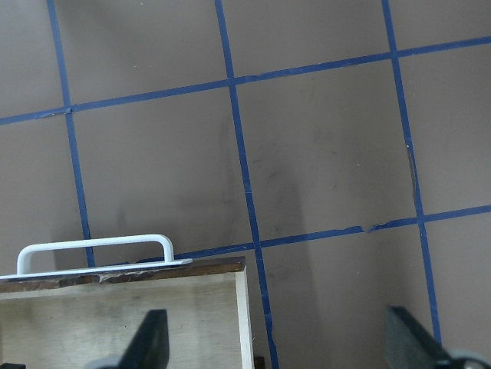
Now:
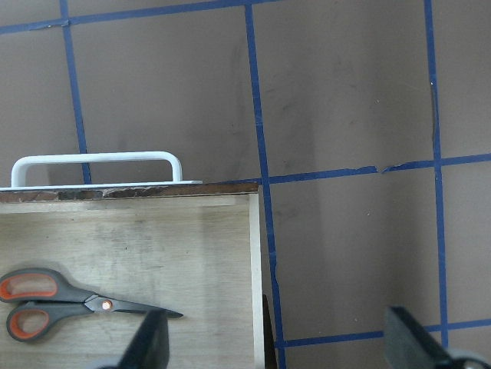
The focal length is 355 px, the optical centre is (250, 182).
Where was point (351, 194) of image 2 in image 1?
[340, 253]
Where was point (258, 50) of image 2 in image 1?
[244, 125]
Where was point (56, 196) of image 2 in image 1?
[57, 284]
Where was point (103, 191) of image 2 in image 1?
[100, 277]
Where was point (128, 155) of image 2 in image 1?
[123, 239]
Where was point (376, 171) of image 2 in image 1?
[362, 230]
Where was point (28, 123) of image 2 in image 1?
[34, 202]
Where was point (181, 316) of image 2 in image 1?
out of view
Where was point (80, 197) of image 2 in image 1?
[80, 283]
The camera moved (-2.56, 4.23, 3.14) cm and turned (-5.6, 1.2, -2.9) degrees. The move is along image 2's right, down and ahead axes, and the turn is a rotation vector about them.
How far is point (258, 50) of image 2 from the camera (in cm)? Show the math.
Match in image 1: (244, 125)
Lens distortion: small
Corrected for the turn = (244, 125) rotated by (5.6, -1.2, 2.9) degrees = (240, 88)
Disparity in y = 88 - 50 = 38 px
Pixels from centre = 88 - 182 = -94 px
Depth = (focal length * move down - pixels from centre * move ahead) / disparity = (355 * 4.23 - (-94) * 3.14) / 38 = (1501.65 - (-295.16)) / 38 = 1796.81 / 38 = 47.3 cm
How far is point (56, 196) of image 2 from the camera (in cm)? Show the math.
Match in image 1: (57, 284)
Lens distortion: small
Corrected for the turn = (57, 284) rotated by (5.6, -1.2, 2.9) degrees = (48, 238)
Disparity in y = 238 - 196 = 42 px
Pixels from centre = 238 - 182 = 56 px
Depth = (focal length * move down - pixels from centre * move ahead) / disparity = (355 * 4.23 - 56 * 3.14) / 42 = (1501.65 - 175.84) / 42 = 1325.81 / 42 = 31.6 cm
